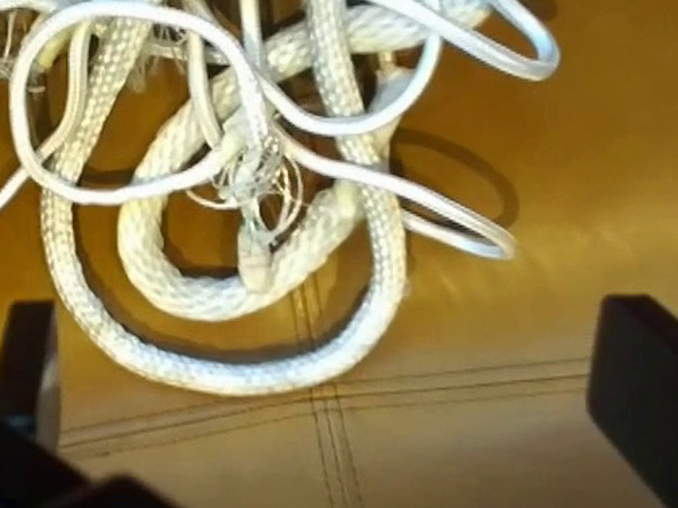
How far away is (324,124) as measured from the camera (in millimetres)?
377

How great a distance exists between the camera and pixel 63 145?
374 mm

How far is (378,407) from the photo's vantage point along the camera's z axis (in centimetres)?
43.3

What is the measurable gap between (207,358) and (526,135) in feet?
0.530

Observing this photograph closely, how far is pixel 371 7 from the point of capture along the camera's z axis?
36.1cm

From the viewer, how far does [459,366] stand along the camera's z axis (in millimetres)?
440

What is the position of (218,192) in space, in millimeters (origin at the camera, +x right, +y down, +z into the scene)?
(-49, -25, 398)

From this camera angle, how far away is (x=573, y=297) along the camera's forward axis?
446 mm

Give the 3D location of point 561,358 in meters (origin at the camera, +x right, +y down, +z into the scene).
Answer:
(0.092, 0.044, 0.447)

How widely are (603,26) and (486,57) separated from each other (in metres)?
0.065

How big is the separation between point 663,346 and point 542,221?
0.933ft

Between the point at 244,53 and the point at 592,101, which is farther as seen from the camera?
the point at 592,101

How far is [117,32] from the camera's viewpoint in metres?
0.349

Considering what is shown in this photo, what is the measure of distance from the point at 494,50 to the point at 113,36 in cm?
13.3

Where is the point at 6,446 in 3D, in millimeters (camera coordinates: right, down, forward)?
(-37, 22, 107)

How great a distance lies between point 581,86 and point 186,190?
6.22 inches

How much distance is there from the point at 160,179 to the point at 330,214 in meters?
0.071

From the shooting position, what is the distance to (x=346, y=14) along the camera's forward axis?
359 mm

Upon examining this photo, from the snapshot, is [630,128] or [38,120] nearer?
[38,120]

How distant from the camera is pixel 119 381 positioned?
0.422 metres

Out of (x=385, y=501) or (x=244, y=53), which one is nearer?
(x=244, y=53)
